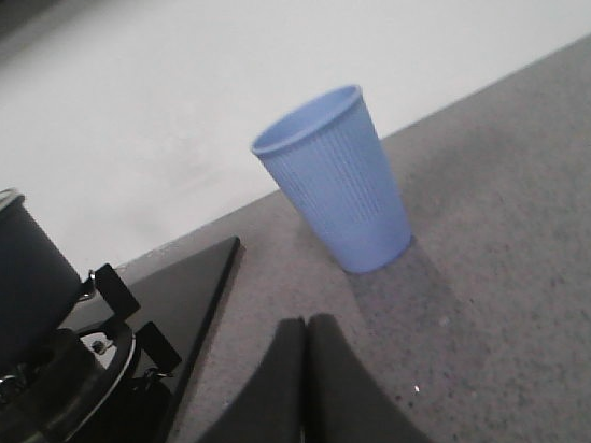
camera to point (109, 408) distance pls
Approximately 36.5 centimeters.

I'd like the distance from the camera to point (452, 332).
Approximately 26.7 centimeters.

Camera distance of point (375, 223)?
Approximately 34.0 centimeters.

